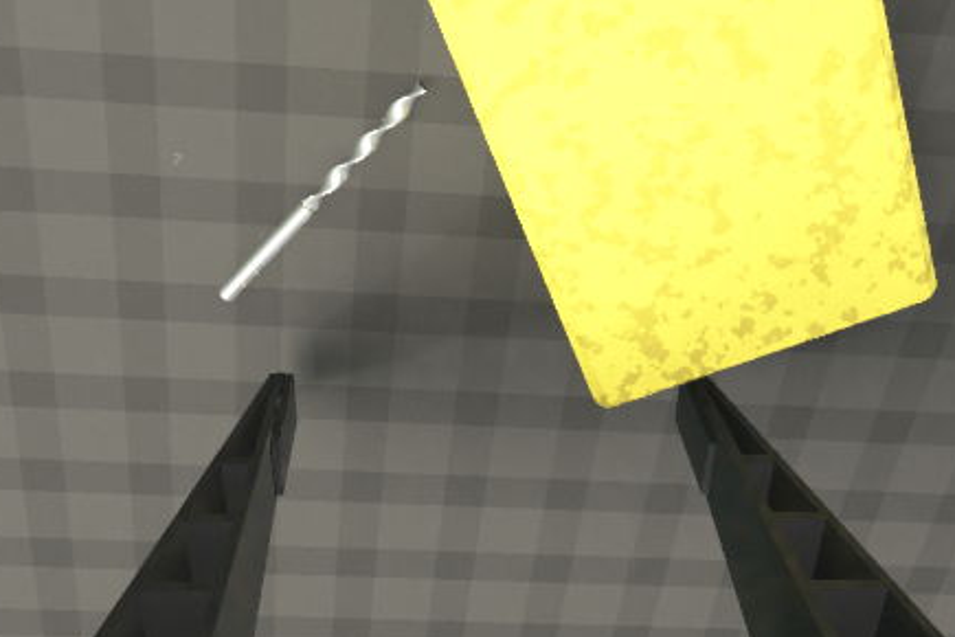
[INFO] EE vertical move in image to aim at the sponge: up
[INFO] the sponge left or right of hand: right
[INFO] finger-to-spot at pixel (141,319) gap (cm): 6
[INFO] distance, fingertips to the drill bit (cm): 5
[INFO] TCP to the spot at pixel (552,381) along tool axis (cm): 1
